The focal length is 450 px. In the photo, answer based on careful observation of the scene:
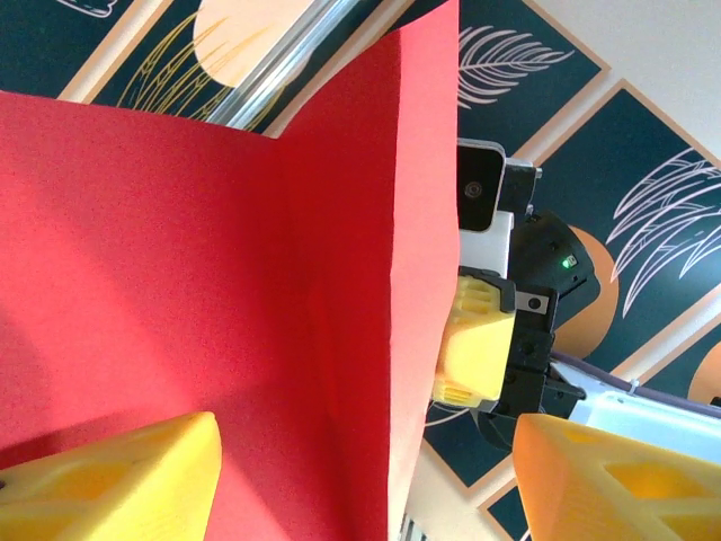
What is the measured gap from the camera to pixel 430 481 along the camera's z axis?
29.35 inches

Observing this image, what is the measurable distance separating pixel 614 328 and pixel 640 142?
0.963 feet

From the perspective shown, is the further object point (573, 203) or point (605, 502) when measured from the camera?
point (573, 203)

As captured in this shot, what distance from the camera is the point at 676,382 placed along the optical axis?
680 mm

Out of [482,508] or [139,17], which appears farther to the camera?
[482,508]

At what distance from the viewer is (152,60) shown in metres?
0.63

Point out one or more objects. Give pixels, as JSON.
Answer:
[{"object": "red paper", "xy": [225, 282]}]

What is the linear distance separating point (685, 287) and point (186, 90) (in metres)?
0.84

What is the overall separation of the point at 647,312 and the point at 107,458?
2.578 feet

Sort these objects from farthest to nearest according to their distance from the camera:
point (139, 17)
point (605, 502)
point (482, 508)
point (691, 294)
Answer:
1. point (482, 508)
2. point (691, 294)
3. point (139, 17)
4. point (605, 502)

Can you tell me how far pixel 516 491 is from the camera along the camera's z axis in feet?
2.35

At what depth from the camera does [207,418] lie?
0.09 meters

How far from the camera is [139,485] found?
6.4 cm

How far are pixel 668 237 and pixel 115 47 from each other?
835 mm

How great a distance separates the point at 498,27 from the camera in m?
0.73

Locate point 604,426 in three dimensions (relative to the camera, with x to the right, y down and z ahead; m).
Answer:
(0.176, 0.110, 0.316)

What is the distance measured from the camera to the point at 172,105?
2.367 feet

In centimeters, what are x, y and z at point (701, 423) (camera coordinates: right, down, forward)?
(25.6, 11.2, 33.0)
